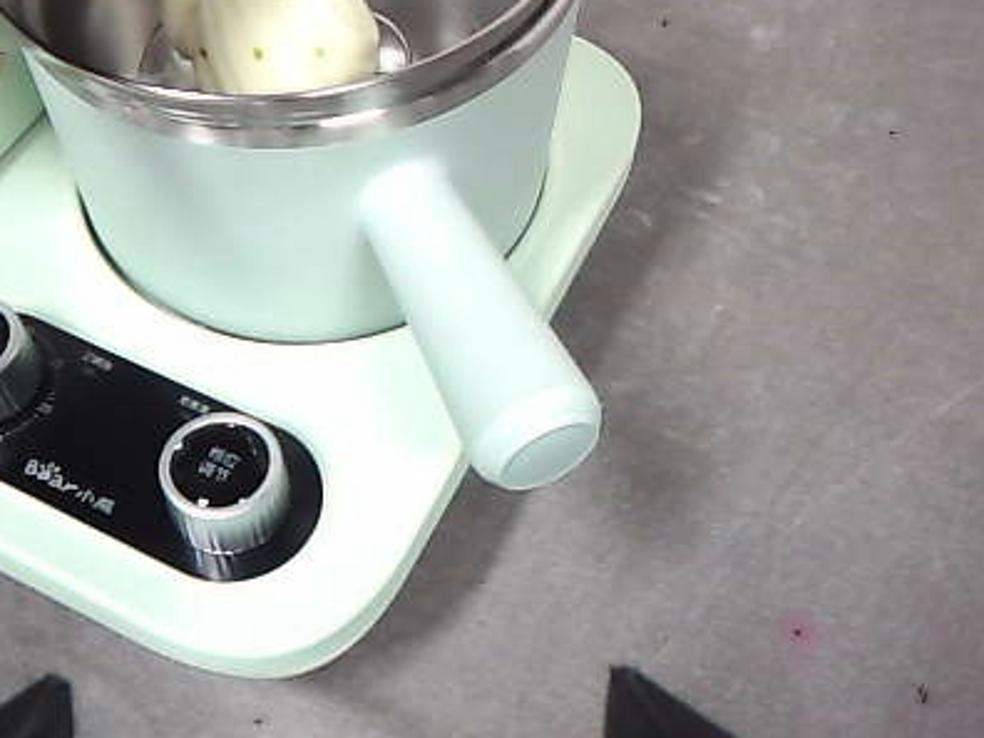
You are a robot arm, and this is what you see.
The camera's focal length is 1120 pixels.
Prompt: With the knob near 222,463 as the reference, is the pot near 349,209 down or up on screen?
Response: up

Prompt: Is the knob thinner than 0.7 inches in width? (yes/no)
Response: No

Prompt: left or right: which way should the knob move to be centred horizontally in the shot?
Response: right

